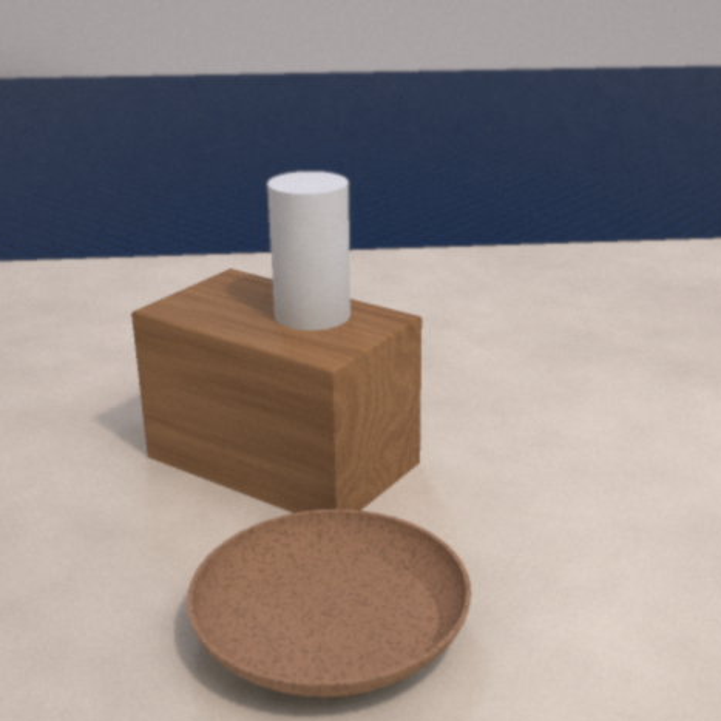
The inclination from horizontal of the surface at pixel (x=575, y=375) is 0 degrees.
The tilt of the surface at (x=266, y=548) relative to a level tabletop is 48 degrees.
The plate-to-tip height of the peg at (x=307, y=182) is 36 millimetres.
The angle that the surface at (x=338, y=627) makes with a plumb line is 90 degrees.
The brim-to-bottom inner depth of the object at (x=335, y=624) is 8 millimetres.
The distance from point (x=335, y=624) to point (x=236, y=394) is 69 millimetres.
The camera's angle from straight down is 65 degrees.
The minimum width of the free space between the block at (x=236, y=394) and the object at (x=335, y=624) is 7 millimetres.
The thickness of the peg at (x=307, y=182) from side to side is 20 millimetres.
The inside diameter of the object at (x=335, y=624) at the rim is 59 millimetres.
